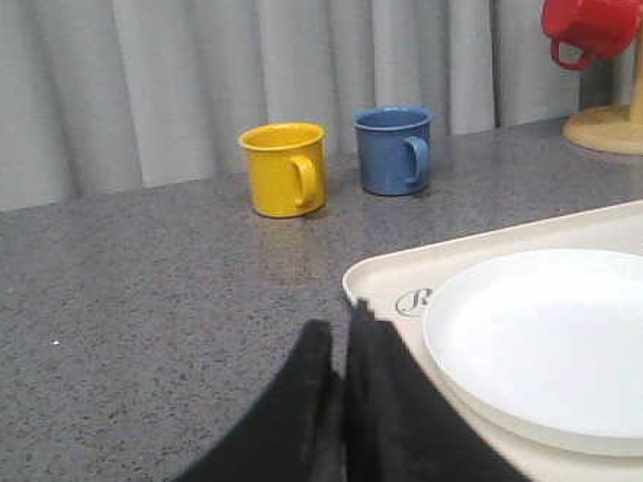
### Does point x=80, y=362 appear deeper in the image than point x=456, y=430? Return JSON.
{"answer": true}

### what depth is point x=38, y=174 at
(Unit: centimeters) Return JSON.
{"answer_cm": 71.8}

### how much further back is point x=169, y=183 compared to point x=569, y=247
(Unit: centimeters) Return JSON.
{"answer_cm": 23.5}

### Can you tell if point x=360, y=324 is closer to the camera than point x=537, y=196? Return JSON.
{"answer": true}

